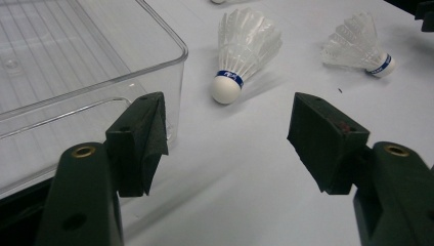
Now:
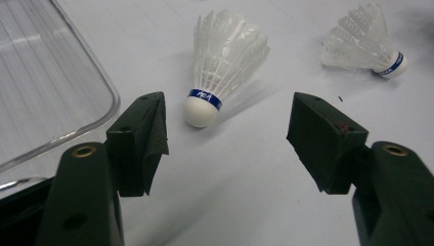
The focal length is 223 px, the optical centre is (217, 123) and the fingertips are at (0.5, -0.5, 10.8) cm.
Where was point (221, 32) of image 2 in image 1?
[244, 25]
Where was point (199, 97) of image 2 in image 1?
[226, 76]
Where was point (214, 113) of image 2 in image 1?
[238, 91]
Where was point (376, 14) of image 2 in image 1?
[367, 22]
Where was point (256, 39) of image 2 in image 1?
[272, 32]
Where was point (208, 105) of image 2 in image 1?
[234, 83]
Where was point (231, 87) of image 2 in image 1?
[251, 72]
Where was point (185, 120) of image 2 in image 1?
[212, 97]
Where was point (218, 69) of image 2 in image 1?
[241, 54]
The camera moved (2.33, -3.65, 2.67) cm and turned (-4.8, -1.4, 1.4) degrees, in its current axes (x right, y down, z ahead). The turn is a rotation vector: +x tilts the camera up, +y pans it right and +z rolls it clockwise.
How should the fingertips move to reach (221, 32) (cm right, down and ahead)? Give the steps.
Match in image 1: (244, 25)
Lens distortion: small
With the camera's turn undone = (244, 25) rotated by (4.8, 1.4, -1.4) degrees = (248, 1)
Shift in y = 1 - 32 = -31 px
Pixels from centre = 1 - 123 = -122 px
Depth = (focal length * move down - pixels from centre * move ahead) / shift = (223 * (-3.65) - (-122) * 2.67) / (-31) = (-813.95 - (-325.74)) / (-31) = -488.21 / (-31) = 15.7 cm
Right of the camera = (x - centre x) * depth / focal length = (221 - 217) * 15.7 / 223 = 0.3 cm
Down from the camera = (y - centre y) * depth / focal length = (32 - 123) * 15.7 / 223 = -6.4 cm
From the fingertips = (right, down, depth) - fingertips = (0.3, -6.4, 15.7) - (0.5, -0.5, 10.8) = (-0.2, -5.9, 4.9) cm
Would the fingertips close on that exact spot? no
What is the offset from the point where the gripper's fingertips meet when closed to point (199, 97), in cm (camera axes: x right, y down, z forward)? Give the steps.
Match in image 1: (226, 76)
Lens distortion: small
With the camera's turn undone = (226, 76) rotated by (4.8, 1.4, -1.4) degrees = (230, 56)
Shift in y = 56 - 97 = -41 px
Pixels from centre = 56 - 123 = -67 px
Depth = (focal length * move down - pixels from centre * move ahead) / shift = (223 * (-3.65) - (-67) * 2.67) / (-41) = (-813.95 - (-178.89)) / (-41) = -635.06 / (-41) = 15.5 cm
Right of the camera = (x - centre x) * depth / focal length = (199 - 217) * 15.5 / 223 = -1.3 cm
Down from the camera = (y - centre y) * depth / focal length = (97 - 123) * 15.5 / 223 = -1.8 cm
From the fingertips = (right, down, depth) - fingertips = (-1.3, -1.8, 15.5) - (0.5, -0.5, 10.8) = (-1.8, -1.3, 4.7) cm
Would the fingertips close on that exact spot? no
